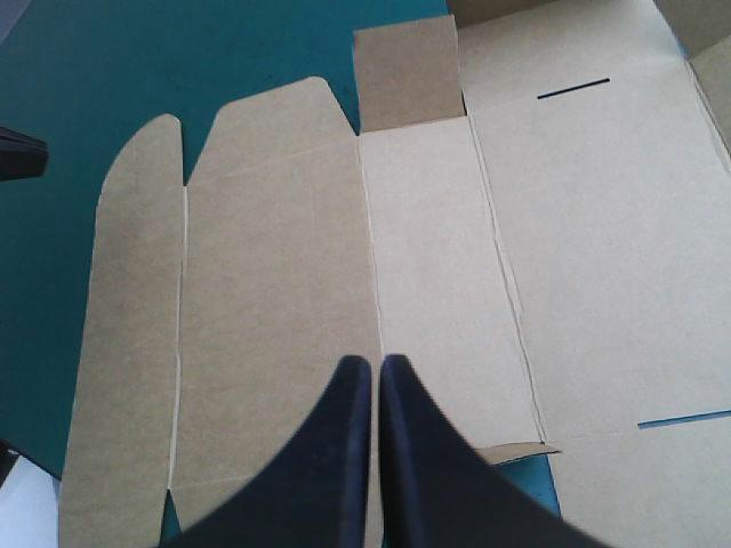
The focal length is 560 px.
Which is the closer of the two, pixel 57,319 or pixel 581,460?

Going with pixel 581,460.

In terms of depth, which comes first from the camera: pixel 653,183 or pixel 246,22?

Pixel 653,183 is closer to the camera.

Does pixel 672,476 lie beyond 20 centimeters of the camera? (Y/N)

Y

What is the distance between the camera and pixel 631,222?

Around 42.9 centimeters.

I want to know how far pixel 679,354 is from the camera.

It's 38.2 centimeters away.

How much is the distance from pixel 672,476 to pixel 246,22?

~58.9 centimeters

